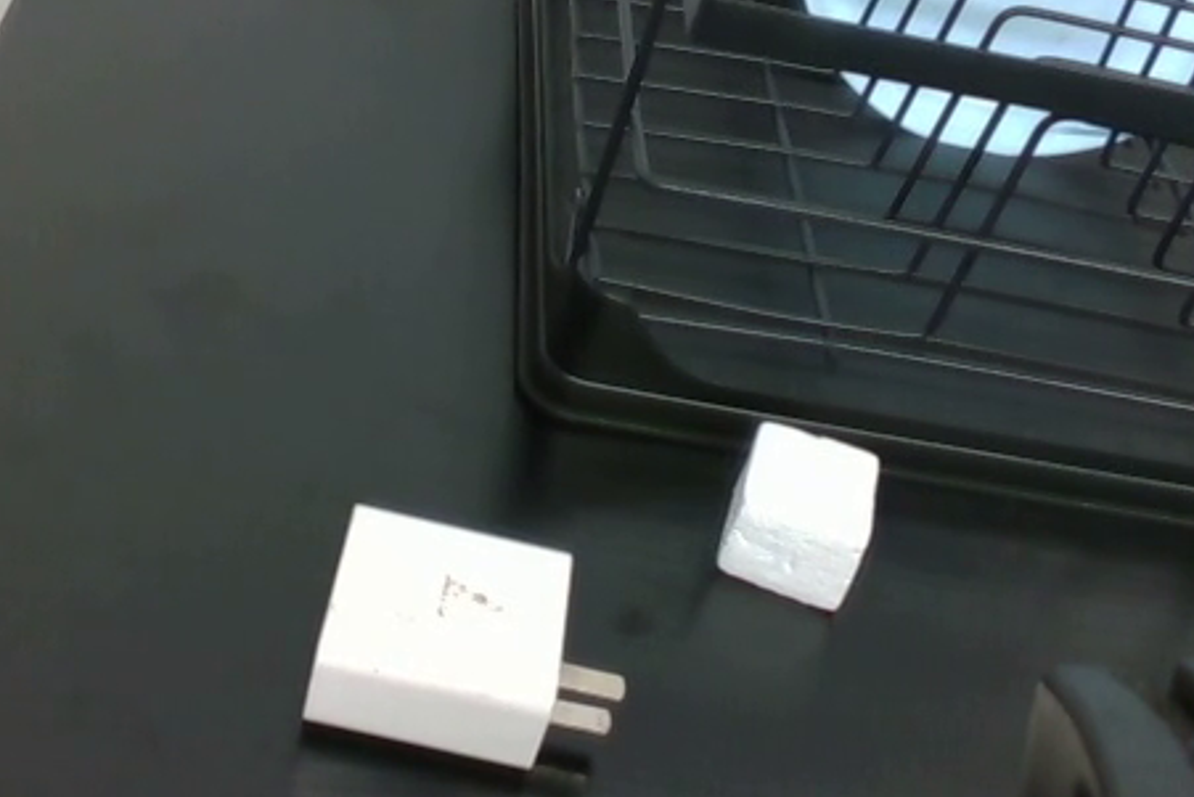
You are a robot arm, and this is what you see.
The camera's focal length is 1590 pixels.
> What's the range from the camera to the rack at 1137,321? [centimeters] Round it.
57 centimeters
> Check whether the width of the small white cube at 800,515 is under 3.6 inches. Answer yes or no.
yes
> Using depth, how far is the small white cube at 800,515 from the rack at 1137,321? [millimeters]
193 millimeters
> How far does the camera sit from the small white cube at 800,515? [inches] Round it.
17 inches
